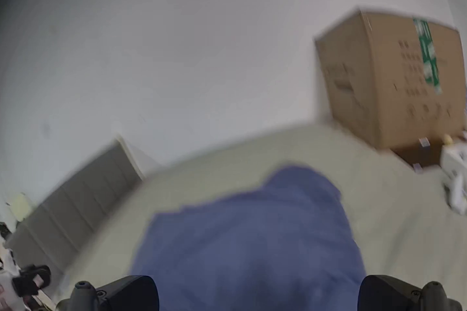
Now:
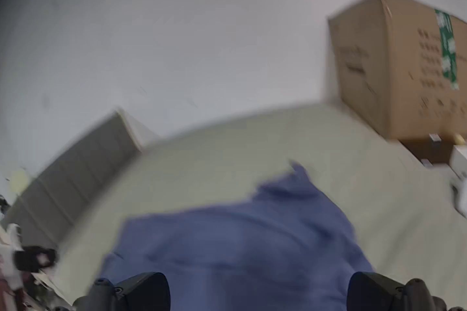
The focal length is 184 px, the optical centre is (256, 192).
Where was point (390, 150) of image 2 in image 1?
[382, 161]
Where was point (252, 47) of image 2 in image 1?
[245, 73]
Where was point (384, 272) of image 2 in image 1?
[390, 272]
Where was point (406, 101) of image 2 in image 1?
[393, 112]
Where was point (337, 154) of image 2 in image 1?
[333, 170]
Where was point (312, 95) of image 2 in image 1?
[304, 116]
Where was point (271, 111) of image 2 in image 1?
[266, 134]
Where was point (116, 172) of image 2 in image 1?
[120, 200]
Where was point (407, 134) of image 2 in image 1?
[397, 142]
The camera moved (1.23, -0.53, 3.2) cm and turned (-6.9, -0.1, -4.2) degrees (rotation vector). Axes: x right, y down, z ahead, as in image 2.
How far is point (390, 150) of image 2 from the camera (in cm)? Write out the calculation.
In image 1: (382, 161)
Lens distortion: too large to triangulate
Depth by eye: about 48.8 cm
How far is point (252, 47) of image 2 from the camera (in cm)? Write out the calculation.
In image 1: (245, 73)
Lens distortion: too large to triangulate
Depth by eye: about 83.0 cm
